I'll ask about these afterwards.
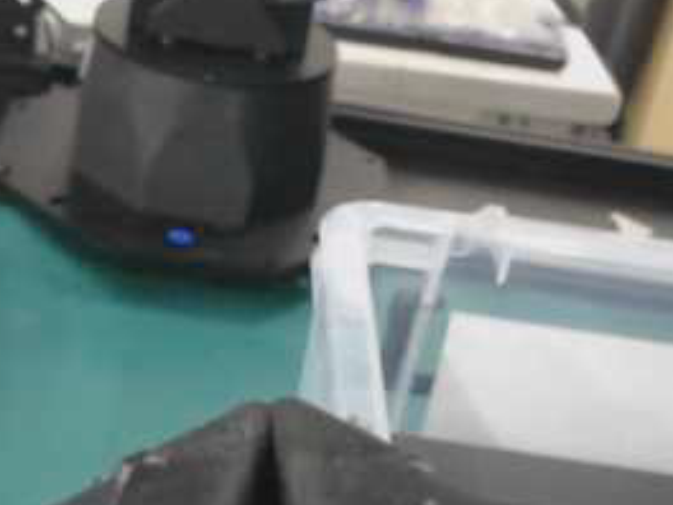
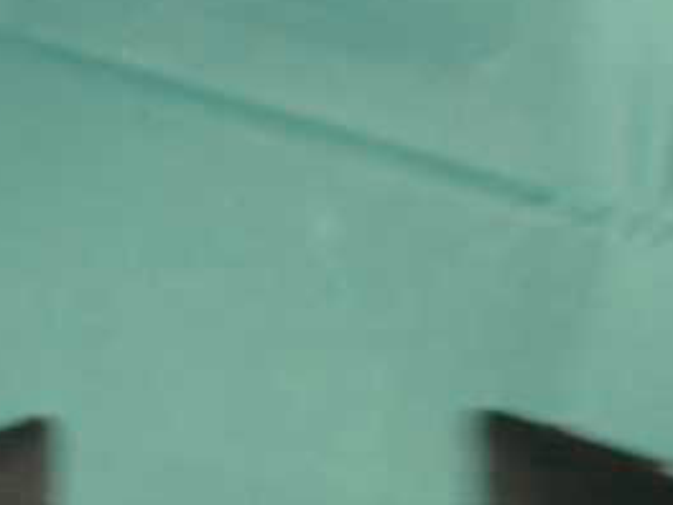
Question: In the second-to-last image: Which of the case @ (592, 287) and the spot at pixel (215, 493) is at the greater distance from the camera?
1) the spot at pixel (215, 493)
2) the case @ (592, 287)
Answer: 2) the case @ (592, 287)

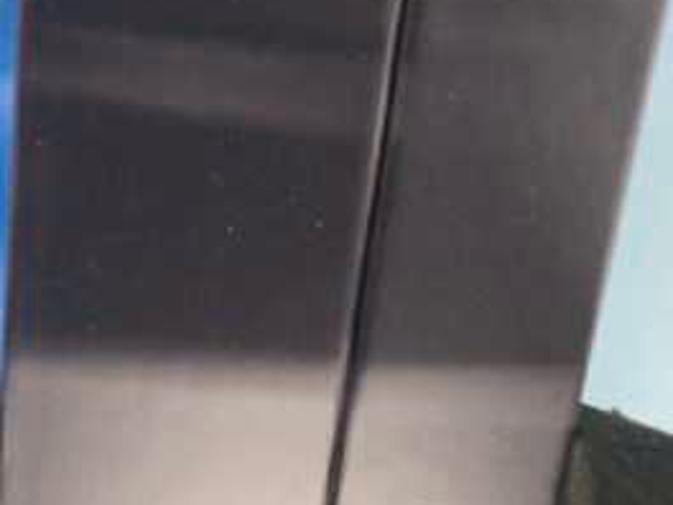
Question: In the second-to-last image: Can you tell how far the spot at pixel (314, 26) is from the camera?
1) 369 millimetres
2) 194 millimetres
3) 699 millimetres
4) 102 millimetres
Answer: 1) 369 millimetres

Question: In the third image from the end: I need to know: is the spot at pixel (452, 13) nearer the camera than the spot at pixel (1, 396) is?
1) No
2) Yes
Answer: 1) No

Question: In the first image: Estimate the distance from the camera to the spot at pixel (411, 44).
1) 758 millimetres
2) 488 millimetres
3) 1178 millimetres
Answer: 3) 1178 millimetres

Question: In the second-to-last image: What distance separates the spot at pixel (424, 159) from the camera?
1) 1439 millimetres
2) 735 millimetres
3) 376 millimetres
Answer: 3) 376 millimetres

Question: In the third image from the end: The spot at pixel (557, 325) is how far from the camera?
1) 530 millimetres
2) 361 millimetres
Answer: 1) 530 millimetres

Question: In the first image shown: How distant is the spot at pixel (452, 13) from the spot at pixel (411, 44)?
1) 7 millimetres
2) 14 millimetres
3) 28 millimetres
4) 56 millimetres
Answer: 4) 56 millimetres

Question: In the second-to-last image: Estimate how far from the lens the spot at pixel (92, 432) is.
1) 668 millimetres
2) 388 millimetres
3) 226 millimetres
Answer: 2) 388 millimetres

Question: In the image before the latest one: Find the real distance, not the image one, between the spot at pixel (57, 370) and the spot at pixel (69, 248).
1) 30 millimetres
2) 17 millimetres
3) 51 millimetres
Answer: 1) 30 millimetres

